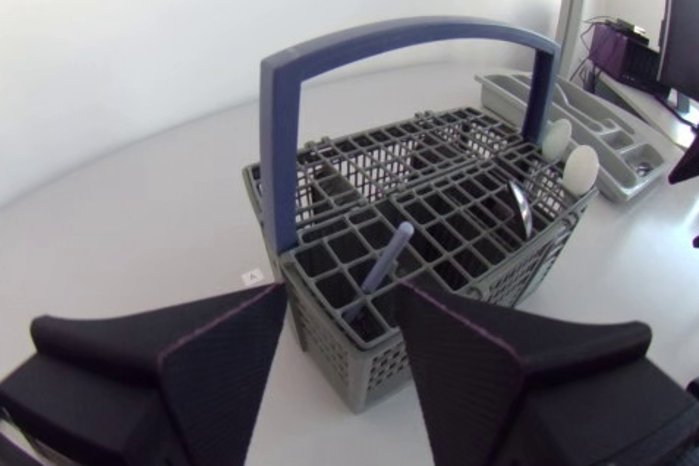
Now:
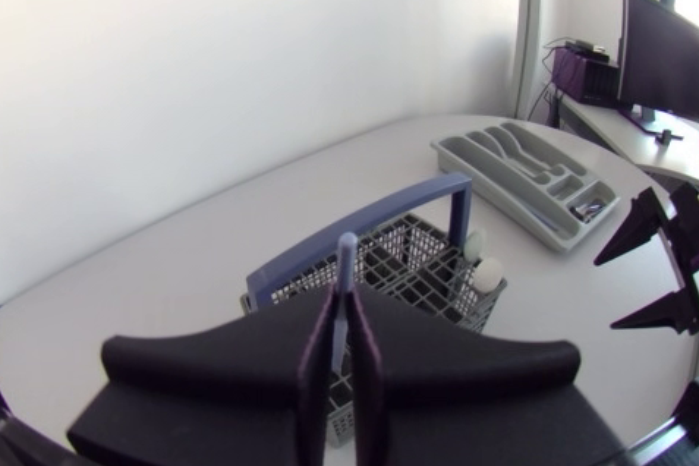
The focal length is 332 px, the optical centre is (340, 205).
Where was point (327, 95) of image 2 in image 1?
[363, 20]
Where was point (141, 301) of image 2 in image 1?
[123, 210]
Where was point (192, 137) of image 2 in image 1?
[210, 41]
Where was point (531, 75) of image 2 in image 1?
[575, 36]
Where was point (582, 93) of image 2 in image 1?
[620, 71]
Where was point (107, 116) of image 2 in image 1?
[119, 9]
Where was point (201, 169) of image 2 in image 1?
[216, 79]
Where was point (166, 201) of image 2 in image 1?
[172, 112]
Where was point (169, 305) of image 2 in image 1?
[154, 214]
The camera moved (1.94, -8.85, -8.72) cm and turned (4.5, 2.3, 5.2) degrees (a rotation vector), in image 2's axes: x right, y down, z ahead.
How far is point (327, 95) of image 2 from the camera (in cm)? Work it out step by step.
Same point in image 1: (363, 20)
Lens distortion: too large to triangulate
Depth by eye: about 74.4 cm
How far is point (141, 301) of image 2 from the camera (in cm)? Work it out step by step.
Same point in image 1: (123, 210)
Lens distortion: too large to triangulate
Depth by eye: about 43.4 cm
